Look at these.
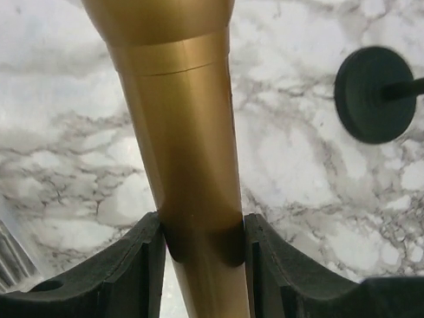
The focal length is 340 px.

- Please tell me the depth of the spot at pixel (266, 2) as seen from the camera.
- Approximately 34.3 centimetres.
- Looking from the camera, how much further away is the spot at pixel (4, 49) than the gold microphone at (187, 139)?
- Approximately 16.3 centimetres.
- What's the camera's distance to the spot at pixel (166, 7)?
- Approximately 8.3 centimetres.
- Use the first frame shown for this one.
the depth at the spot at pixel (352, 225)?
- Approximately 38.1 centimetres.
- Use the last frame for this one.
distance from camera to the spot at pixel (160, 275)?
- Approximately 12.1 centimetres.
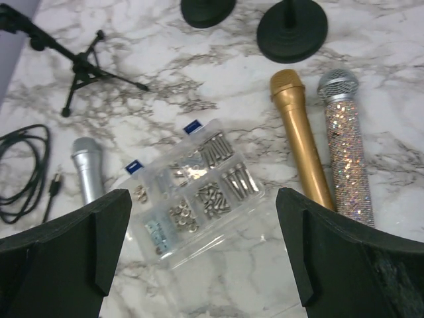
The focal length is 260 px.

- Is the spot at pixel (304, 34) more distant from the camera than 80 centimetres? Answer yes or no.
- No.
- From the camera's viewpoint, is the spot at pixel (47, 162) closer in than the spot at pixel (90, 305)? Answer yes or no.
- No.
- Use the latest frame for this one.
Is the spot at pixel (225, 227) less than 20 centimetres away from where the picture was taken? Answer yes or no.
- No.
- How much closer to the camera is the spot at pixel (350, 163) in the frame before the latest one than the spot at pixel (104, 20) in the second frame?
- 18.7 centimetres.
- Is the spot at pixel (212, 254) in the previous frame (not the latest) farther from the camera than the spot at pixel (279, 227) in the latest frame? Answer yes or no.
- No.
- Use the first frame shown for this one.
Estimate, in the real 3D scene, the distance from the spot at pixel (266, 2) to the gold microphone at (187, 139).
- Approximately 28.9 centimetres.
